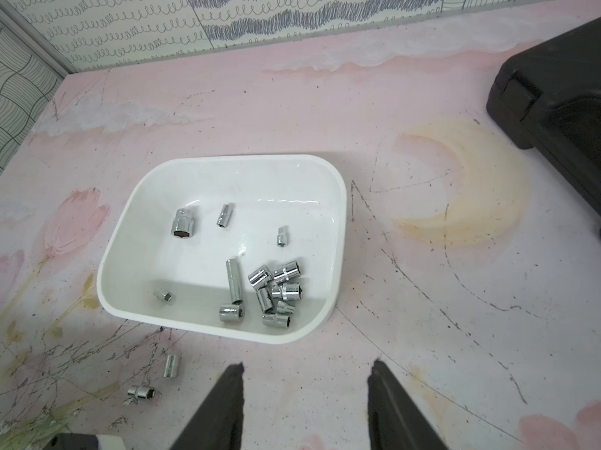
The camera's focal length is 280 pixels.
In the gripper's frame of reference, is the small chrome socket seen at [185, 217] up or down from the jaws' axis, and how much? down 0.065 m
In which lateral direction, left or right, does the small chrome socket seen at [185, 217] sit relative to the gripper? left
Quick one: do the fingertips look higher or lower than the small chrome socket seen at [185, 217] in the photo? lower
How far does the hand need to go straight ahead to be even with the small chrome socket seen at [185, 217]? 0.247 m
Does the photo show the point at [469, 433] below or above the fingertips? below
